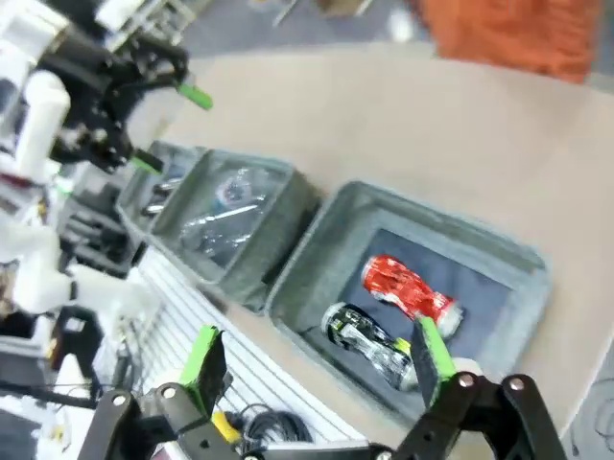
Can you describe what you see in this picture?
Your gripper is above a beige table with a grey bin holding a red can and a dark can, with more grey bins beside it and another robot gripper in the upper left.
Tell me how much more distant the spot at pixel column 458, row 22 is than the spot at pixel column 299, row 286. Answer in cm. Digits only.
7.8
Guess how far the basket seen at column 317, row 250 is from the lens. Answer in cm. Digits only.
47.3
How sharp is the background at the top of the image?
Blurry and out of focus.
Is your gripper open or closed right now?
Your gripper is open.
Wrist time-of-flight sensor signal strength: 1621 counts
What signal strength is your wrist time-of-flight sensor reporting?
It is reporting 1621 counts.
Depth ordering question: the spot at pixel column 531, row 287 in front of the spot at pixel column 361, row 100 relative to the camera?
Yes.
How far apart, point to point, are the basket seen at column 317, row 250 and the spot at pixel column 76, row 85? Answer in cm. Digits only.
35.2
